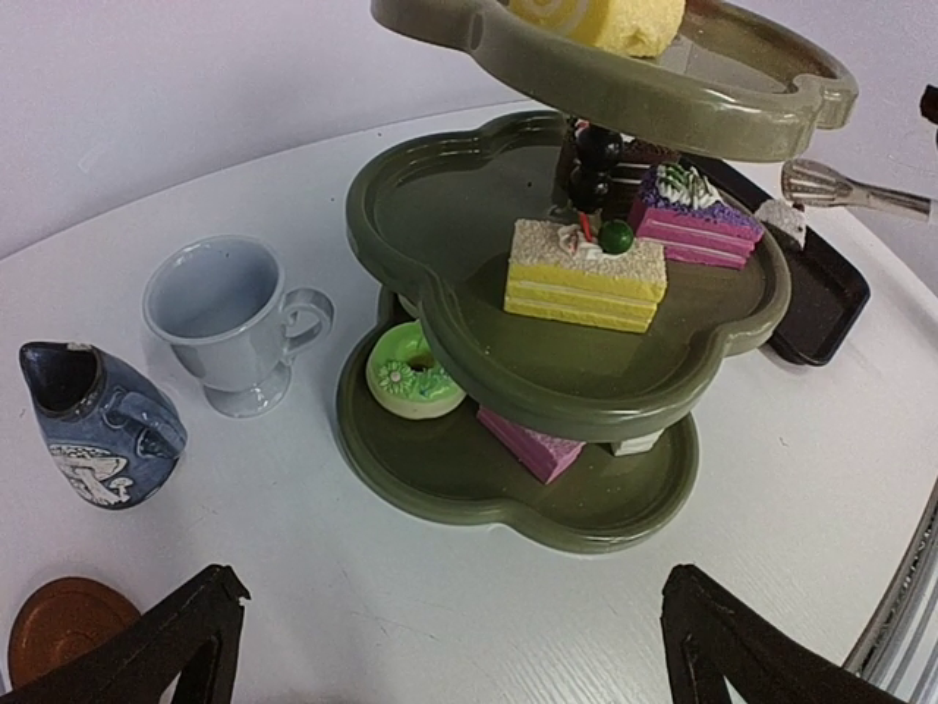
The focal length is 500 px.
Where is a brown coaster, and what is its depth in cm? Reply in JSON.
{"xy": [59, 624], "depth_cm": 20.0}
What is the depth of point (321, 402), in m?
0.329
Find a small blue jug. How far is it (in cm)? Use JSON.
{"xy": [95, 426], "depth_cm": 22.3}
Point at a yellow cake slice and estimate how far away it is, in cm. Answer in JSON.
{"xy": [585, 275], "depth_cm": 19.1}
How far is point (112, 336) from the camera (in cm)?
34.3
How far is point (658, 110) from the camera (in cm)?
10.2
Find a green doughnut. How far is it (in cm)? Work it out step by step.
Pixel: (411, 373)
Opposite edges: (380, 336), (435, 419)
Size in pixels = sqrt((435 - 380)^2 + (419 - 336)^2) = 100 px
Real size ≈ 6.6 cm
Depth = focal length * real size / size in pixels = 500 * 6.6 / 100 = 33.0 cm
